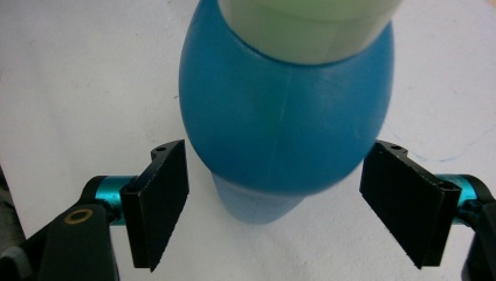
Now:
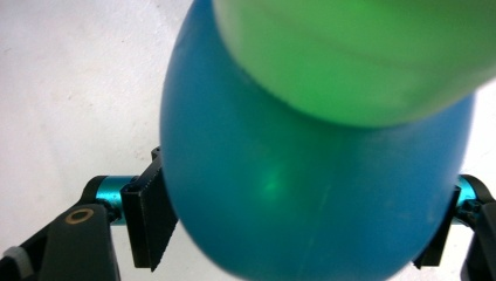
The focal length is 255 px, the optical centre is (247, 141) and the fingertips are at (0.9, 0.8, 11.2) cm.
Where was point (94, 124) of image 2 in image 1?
[110, 109]
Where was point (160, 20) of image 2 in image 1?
[171, 15]
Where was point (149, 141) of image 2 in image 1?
[159, 125]
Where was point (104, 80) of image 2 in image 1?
[120, 69]
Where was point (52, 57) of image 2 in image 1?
[72, 48]
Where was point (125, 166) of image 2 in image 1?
[137, 148]
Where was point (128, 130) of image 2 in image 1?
[140, 115]
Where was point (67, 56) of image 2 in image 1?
[86, 47]
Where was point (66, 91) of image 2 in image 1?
[84, 79]
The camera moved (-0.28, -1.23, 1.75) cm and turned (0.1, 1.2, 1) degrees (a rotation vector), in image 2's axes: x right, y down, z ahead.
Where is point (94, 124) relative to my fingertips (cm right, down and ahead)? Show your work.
Match in image 1: (110, 109)
Lens distortion: small
Corrected for the turn = (110, 109) rotated by (-0.1, -1.2, -1) degrees = (103, 112)
Shift in y = 112 - 124 = -12 px
Pixels from centre = 112 - 141 = -29 px
Depth = (focal length · move down - pixels from centre · move ahead) / shift = (255 · (-1.23) - (-29) · 1.75) / (-12) = (-313.65 - (-50.75)) / (-12) = -262.9 / (-12) = 21.9 cm
Right of the camera ≈ -13.3 cm
Down from the camera ≈ -1.4 cm
From the fingertips = (right, down, depth) - fingertips = (-13.3, -1.4, 21.9) - (0.9, 0.8, 11.2) = (-14.2, -2.2, 10.7) cm
If I closed now, would that point be between the fingertips? no
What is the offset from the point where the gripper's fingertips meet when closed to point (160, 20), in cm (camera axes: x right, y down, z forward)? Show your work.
Match in image 1: (171, 15)
Lens distortion: small
Corrected for the turn = (171, 15) rotated by (-0.1, -1.2, -1) degrees = (163, 16)
Shift in y = 16 - 20 = -4 px, too small to triangulate
Depth by eye ≈ 25.0 cm
Right of the camera = (x - centre x) · depth / focal length = (160 - 247) · 25.0 / 255 = -8.5 cm
Down from the camera = (y - centre y) · depth / focal length = (20 - 141) · 25.0 / 255 = -11.9 cm
From the fingertips = (right, down, depth) - fingertips = (-8.5, -11.9, 25.0) - (0.9, 0.8, 11.2) = (-9.4, -12.7, 13.8) cm
If I closed now, would that point be between the fingertips? no
